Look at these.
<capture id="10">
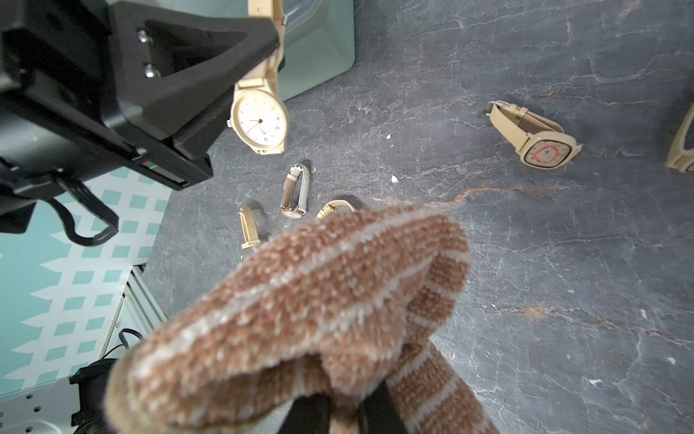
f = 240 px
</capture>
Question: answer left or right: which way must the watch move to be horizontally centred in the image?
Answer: left

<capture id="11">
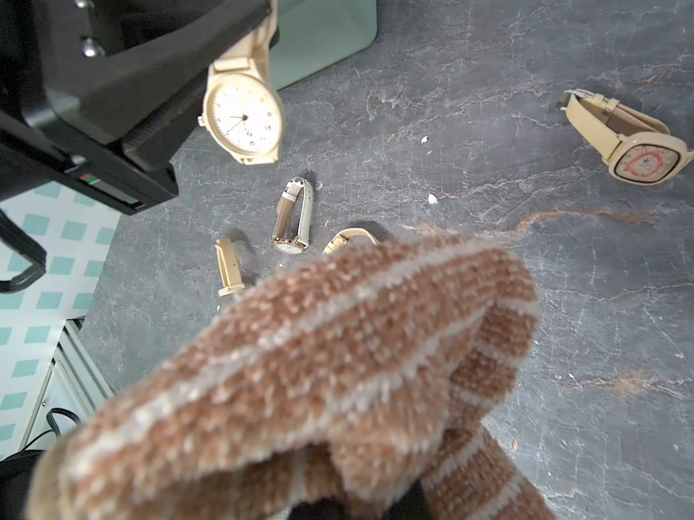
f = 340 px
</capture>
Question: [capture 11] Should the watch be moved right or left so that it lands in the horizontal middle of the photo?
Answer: left

